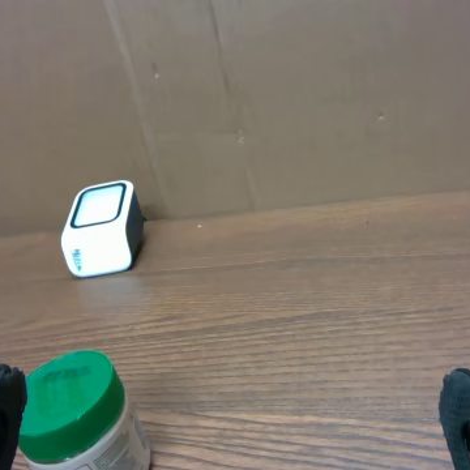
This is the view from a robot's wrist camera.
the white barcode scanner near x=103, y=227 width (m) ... 0.116
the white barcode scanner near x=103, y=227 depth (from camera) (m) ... 0.552
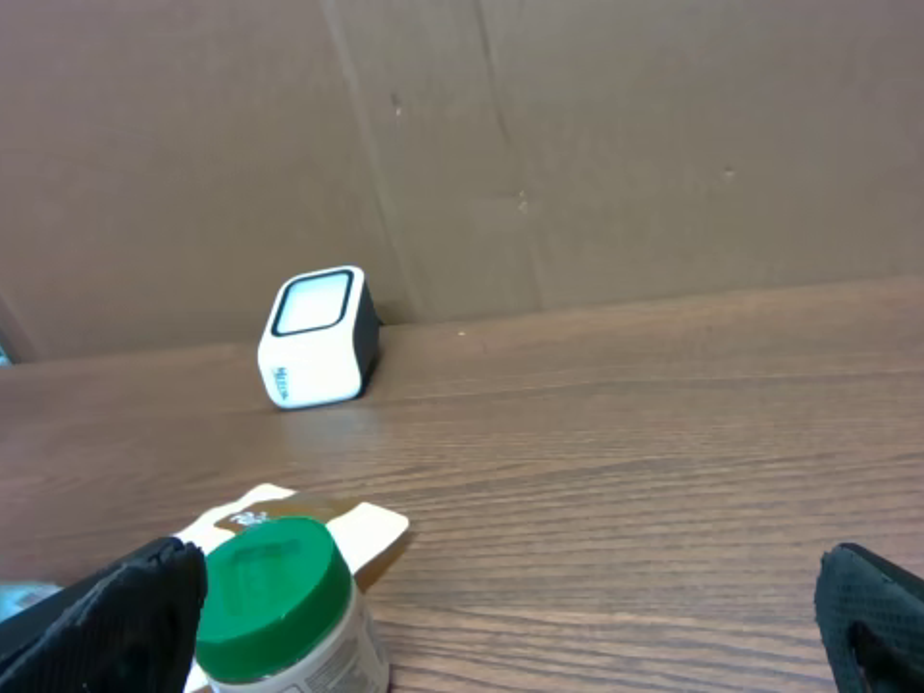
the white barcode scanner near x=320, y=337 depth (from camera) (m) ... 0.551
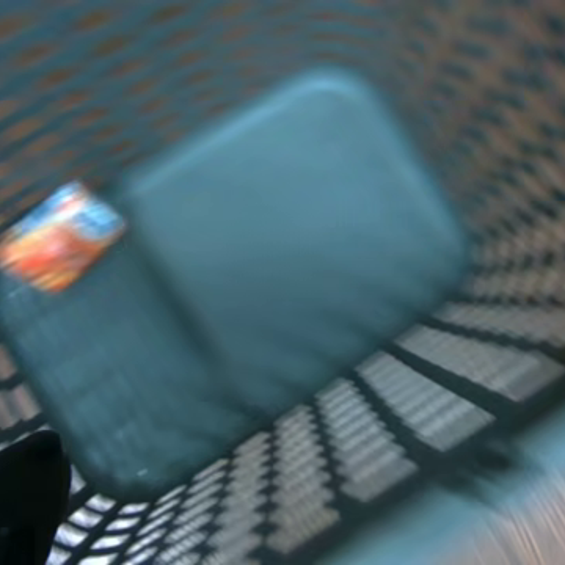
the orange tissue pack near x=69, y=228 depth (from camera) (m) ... 0.365
